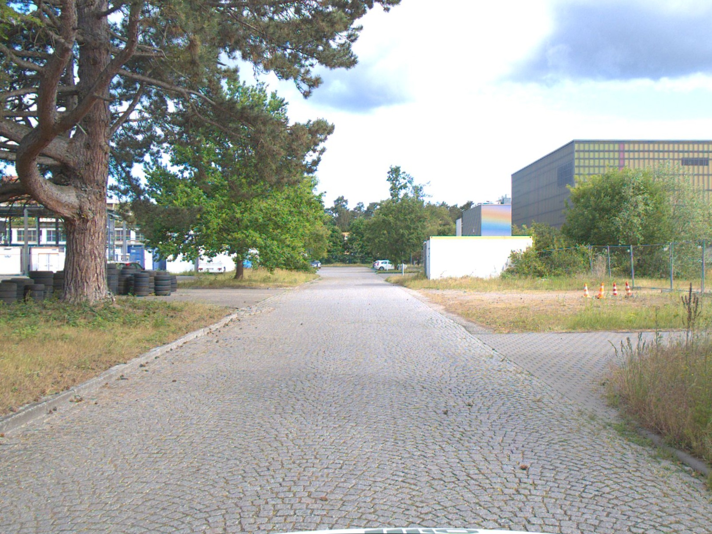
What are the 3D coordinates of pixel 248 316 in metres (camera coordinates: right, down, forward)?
(-3.10, 1.37, 21.00)

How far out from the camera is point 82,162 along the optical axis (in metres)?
17.1

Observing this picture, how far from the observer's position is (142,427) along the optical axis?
22.5 feet

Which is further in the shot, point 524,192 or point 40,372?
point 524,192

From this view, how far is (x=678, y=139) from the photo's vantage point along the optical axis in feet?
184

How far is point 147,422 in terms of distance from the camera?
7066 mm

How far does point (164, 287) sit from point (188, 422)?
24.5 m

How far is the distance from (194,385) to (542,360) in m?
5.35

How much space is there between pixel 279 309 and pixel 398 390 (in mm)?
15090

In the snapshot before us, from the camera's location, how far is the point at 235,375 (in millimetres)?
9732

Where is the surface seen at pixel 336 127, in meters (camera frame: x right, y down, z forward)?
(-0.61, -4.15, 22.46)

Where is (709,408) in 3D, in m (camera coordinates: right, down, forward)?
(3.00, 1.15, 6.00)

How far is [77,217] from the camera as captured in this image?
17.1 meters

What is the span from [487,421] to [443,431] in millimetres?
684

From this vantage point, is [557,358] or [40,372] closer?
[40,372]

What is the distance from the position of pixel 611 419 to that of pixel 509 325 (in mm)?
9755

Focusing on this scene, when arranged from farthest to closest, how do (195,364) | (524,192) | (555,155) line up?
1. (524,192)
2. (555,155)
3. (195,364)

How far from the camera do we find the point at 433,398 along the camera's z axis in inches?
316

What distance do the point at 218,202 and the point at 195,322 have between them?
24.4 meters

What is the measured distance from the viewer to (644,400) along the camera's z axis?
23.7 feet

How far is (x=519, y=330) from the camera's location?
16056mm

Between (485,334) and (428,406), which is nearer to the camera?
(428,406)

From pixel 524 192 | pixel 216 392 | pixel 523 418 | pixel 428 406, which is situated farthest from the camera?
pixel 524 192
